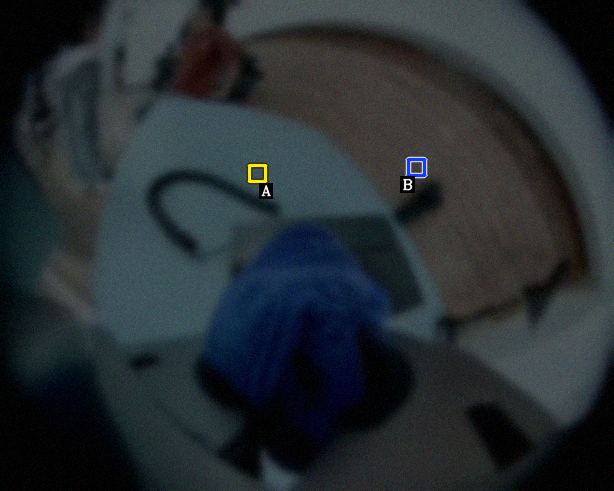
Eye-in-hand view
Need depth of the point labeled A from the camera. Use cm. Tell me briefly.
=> About 24.3 cm.
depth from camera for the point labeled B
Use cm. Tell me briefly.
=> Roughly 46.3 cm.
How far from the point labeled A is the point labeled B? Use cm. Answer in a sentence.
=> I get 60.0 cm.
